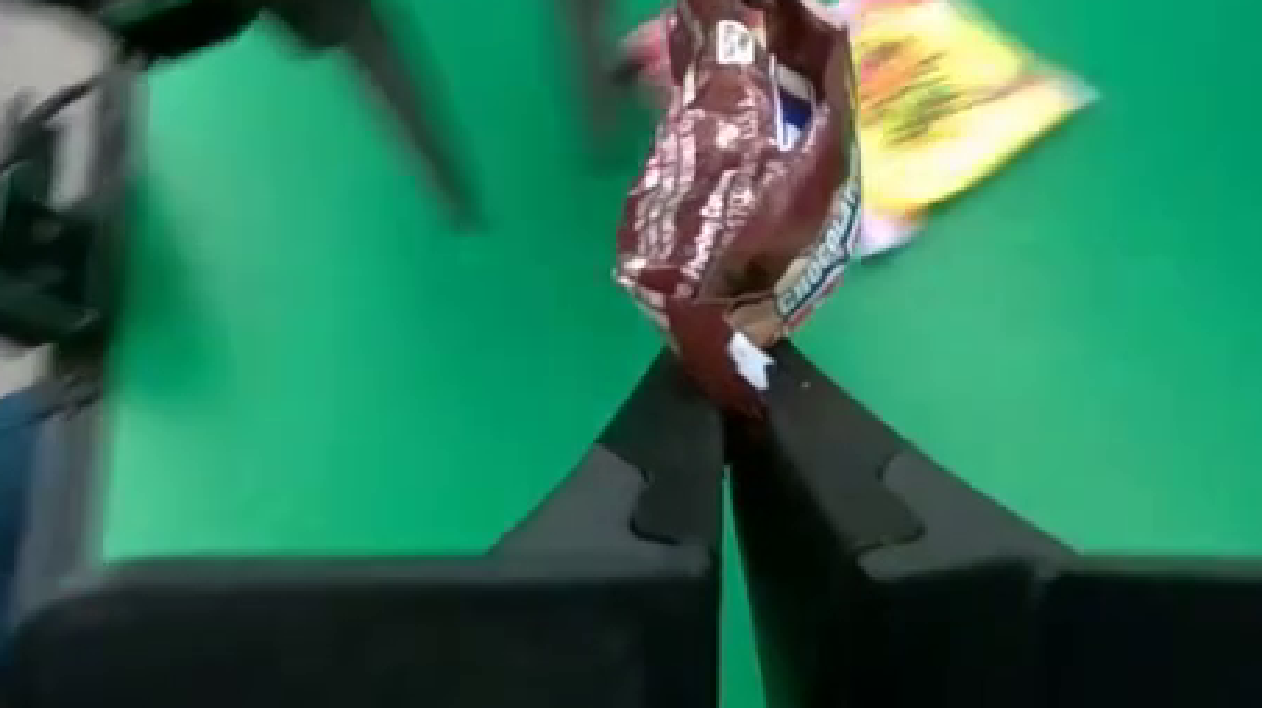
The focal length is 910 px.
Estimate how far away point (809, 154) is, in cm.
9.7
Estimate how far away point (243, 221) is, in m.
0.32
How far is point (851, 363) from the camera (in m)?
0.25
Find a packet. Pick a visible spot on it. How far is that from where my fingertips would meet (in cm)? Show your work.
Where the fingertips would meet: pixel (721, 384), depth ≈ 10.9 cm
Packet: pixel (739, 218), depth ≈ 9.2 cm
Forward = object depth - fingertip depth = 9.2 - 10.9 = -1.7 cm
Right of the fingertips ≈ 0.0 cm
Down from the fingertips ≈ -2.0 cm
Total distance = √(forward² + right² + down²) = √((-1.7)² + 0.0² + (-2.0)²) = 2.6 cm
